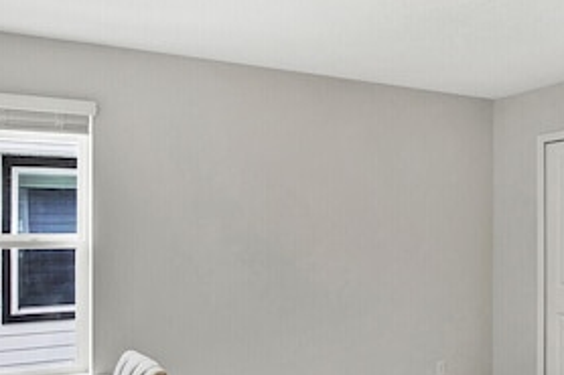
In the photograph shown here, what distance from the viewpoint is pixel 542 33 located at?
11.0 feet

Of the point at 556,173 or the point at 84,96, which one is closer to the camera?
the point at 84,96

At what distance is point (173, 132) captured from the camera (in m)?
3.81

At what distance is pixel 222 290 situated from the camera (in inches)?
151

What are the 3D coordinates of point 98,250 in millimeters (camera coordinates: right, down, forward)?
(-998, 360, 3570)

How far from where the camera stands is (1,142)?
3.55m

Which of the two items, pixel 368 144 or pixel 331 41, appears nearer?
pixel 331 41

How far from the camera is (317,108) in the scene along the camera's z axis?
13.9 feet

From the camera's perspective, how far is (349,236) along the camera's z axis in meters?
4.27

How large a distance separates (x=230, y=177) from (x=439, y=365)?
2.11m

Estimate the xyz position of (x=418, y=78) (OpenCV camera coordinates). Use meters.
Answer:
(0.95, -0.74, 4.33)

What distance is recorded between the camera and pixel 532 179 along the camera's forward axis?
177 inches

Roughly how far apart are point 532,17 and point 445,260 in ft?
6.62

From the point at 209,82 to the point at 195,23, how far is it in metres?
0.62

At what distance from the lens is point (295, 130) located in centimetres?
416

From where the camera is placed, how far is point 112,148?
365 cm

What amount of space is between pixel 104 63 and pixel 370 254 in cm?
205

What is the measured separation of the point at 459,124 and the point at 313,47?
63.3 inches

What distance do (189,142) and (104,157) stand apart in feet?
1.62

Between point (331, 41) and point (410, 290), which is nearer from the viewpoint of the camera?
point (331, 41)

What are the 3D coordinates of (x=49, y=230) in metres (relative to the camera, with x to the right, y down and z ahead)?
(-1.26, 0.25, 3.61)
